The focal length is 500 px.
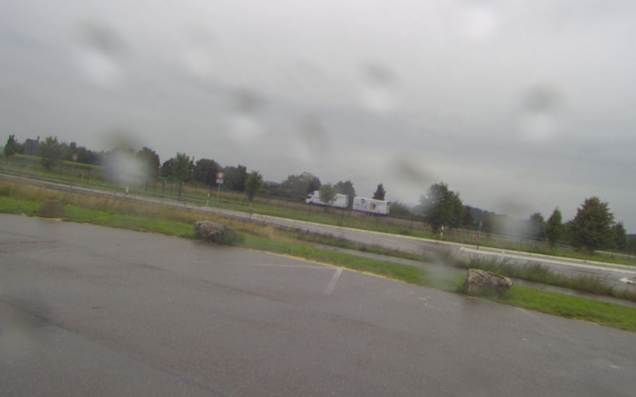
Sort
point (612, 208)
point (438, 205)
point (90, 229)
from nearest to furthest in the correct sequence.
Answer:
1. point (90, 229)
2. point (438, 205)
3. point (612, 208)

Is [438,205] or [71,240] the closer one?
[71,240]

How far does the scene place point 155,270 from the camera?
817 cm

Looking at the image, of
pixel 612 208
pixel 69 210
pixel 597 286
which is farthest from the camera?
pixel 612 208

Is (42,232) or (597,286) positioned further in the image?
(597,286)

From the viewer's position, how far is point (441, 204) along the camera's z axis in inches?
1739

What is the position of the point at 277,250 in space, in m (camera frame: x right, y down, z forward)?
(-0.99, 1.23, 12.32)

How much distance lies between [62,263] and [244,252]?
4.19m

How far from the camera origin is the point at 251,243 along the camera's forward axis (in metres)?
13.3

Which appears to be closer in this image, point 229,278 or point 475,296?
point 229,278

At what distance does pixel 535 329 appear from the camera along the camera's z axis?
23.6ft

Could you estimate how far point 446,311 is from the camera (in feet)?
25.2

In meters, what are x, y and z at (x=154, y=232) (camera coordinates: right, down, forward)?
(-4.23, 0.85, 13.11)

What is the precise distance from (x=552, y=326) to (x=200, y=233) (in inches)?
328

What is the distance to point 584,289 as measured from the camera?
67.1 ft

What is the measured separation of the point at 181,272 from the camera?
326 inches

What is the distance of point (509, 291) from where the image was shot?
31.5ft

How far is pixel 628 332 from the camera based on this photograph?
7.77 metres

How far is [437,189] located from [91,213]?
35.0 m

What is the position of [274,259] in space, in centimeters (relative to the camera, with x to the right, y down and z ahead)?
(-95, 129, 1093)

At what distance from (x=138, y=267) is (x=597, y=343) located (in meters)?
6.98

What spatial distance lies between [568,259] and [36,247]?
3368 centimetres

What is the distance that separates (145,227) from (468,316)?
30.5 ft
